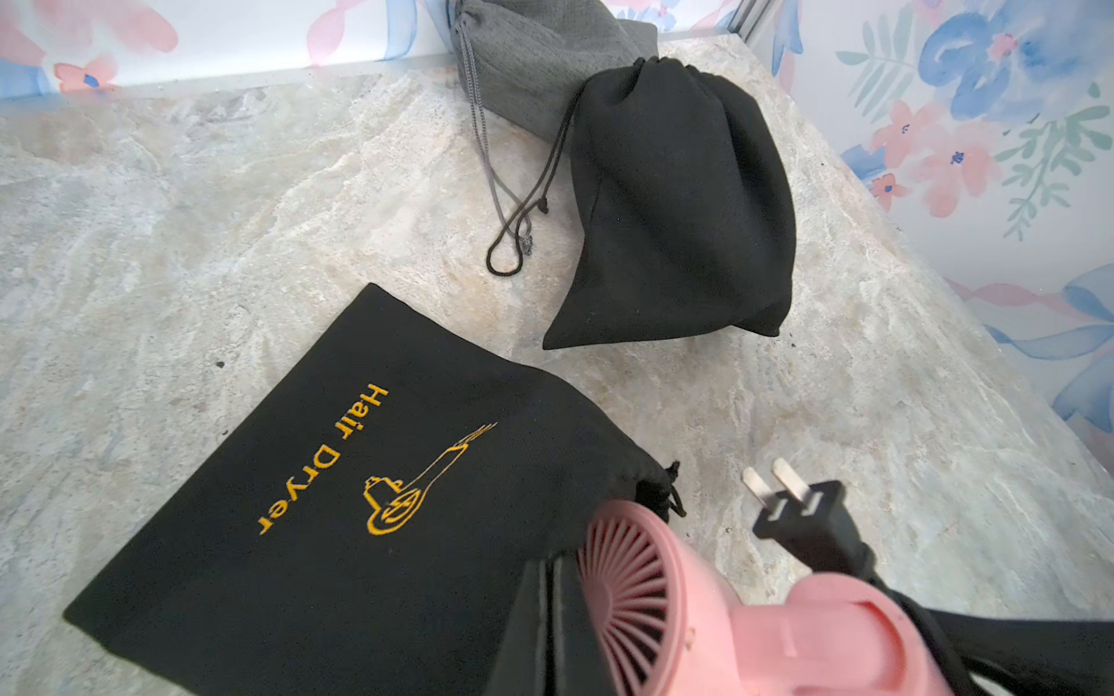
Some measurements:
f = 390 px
- Would you mind estimating how wide the bulging black drawstring pouch at (679, 172) is? Tell me briefly.
- In reality, the bulging black drawstring pouch at (679, 172) is 5.8 inches wide.
- Let me know the depth of the bulging black drawstring pouch at (679, 172). Tell me briefly.
- The camera is separated from the bulging black drawstring pouch at (679, 172) by 9.6 inches.
